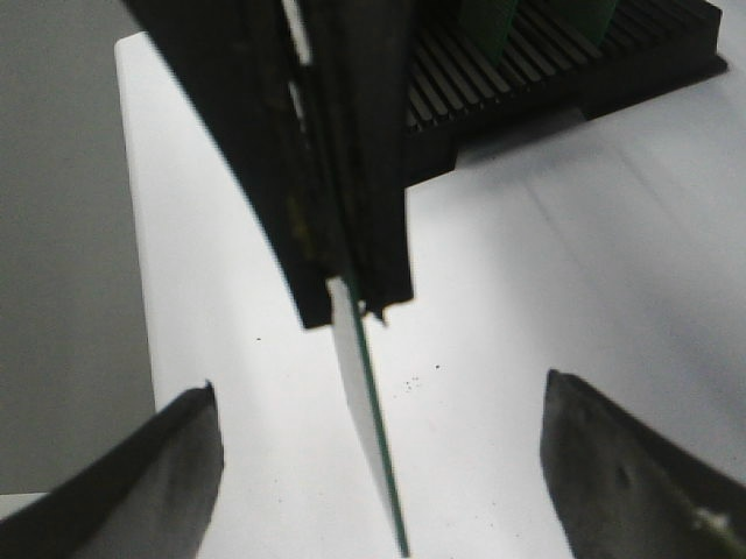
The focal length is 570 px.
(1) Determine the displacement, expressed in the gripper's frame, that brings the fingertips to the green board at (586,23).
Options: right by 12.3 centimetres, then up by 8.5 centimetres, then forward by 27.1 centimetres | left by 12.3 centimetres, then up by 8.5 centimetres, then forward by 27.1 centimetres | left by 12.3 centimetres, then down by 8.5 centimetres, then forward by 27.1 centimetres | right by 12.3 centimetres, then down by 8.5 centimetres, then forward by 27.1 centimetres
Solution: right by 12.3 centimetres, then up by 8.5 centimetres, then forward by 27.1 centimetres
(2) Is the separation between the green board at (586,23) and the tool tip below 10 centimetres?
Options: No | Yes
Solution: No
